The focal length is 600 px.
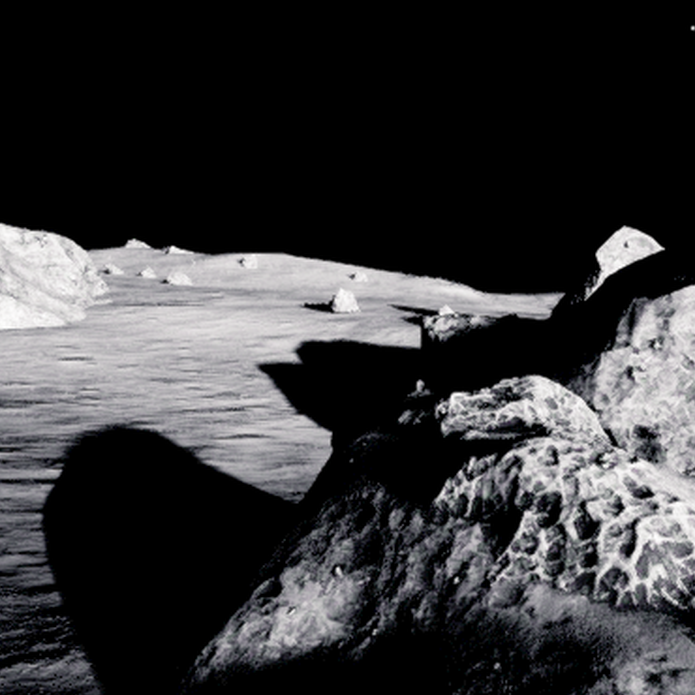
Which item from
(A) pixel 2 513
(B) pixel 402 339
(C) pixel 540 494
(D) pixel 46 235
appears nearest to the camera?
(C) pixel 540 494

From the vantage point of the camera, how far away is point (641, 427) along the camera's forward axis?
12.7 m

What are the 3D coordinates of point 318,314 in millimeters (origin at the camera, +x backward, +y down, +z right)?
(-46871, -2056, -1824)

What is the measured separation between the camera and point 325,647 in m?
3.46

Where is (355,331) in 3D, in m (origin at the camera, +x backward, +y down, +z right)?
(-41.86, -0.76, 0.86)

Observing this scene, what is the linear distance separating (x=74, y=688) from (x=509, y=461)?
4.53 m

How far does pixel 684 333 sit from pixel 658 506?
38.9 feet

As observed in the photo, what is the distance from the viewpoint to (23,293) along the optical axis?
147ft

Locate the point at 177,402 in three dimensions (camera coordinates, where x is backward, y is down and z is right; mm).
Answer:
(-27105, 2638, -7079)

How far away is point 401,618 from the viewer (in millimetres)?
3295

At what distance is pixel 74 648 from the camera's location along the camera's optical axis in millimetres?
6233

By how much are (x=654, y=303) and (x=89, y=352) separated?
3028 cm

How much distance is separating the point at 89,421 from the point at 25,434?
8.47 feet

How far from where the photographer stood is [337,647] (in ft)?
11.2

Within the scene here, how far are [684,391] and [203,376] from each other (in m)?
24.3

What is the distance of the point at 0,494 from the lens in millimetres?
13998

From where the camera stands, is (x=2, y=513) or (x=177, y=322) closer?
(x=2, y=513)

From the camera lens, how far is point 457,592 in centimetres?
315

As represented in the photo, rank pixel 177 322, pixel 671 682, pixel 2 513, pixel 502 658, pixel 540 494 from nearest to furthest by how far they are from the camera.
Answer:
1. pixel 671 682
2. pixel 502 658
3. pixel 540 494
4. pixel 2 513
5. pixel 177 322

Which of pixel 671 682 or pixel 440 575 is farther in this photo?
pixel 440 575

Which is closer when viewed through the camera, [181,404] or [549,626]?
[549,626]

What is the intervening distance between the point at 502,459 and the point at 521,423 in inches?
45.6

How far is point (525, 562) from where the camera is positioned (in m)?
3.05
